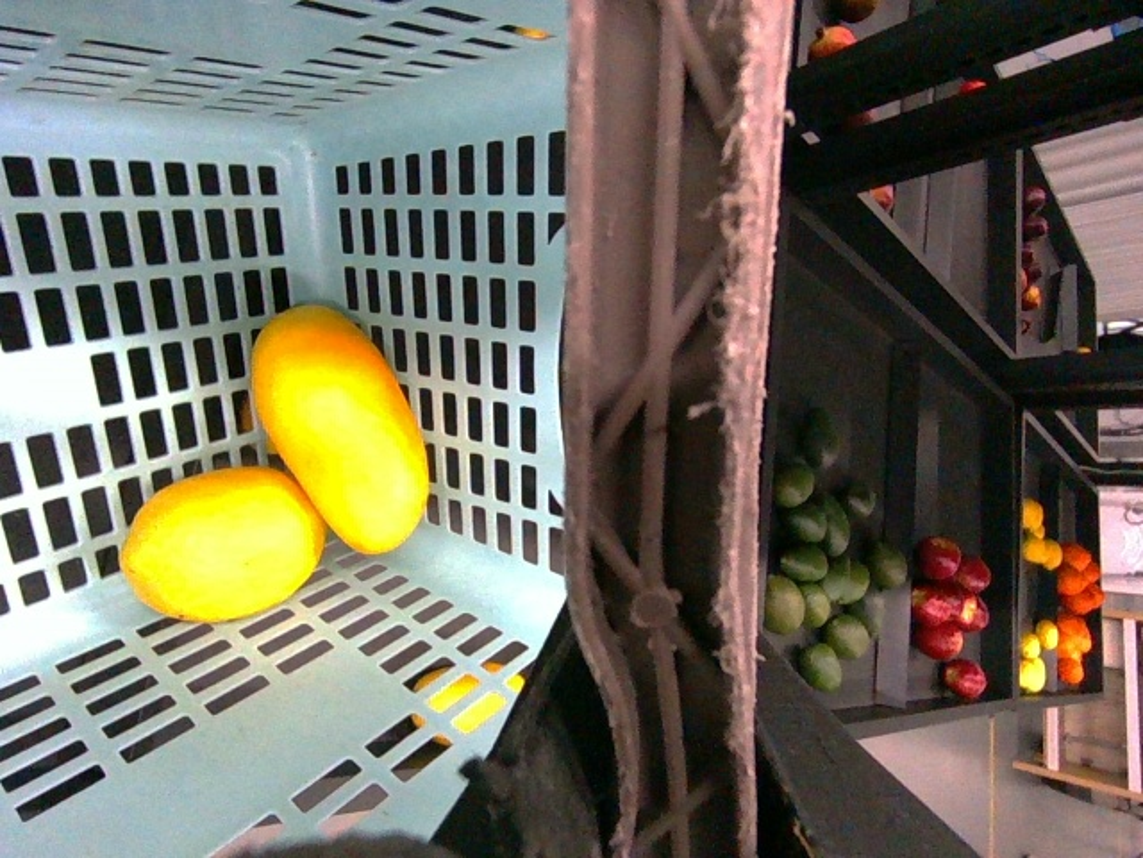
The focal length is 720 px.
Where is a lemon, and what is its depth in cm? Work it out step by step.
Position in the image: (227, 540)
Edges: (205, 473), (240, 616)
Span in the image = √((240 - 205)² + (616 - 473)²) = 147 px
True span ≈ 6.0 cm
Depth = focal length · true span / span in the image = 720 · 6.0 / 147 = 29.4 cm
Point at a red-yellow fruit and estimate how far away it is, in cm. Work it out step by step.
Position in the image: (334, 415)
Edges: (282, 316), (405, 537)
Span in the image = √((405 - 282)² + (537 - 316)²) = 253 px
True span ≈ 10.9 cm
Depth = focal length · true span / span in the image = 720 · 10.9 / 253 = 31.0 cm
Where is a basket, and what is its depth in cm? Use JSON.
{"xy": [224, 161], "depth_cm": 29.7}
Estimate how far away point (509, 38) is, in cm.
21.2
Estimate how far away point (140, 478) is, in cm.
29.8
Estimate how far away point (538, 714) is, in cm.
7.4
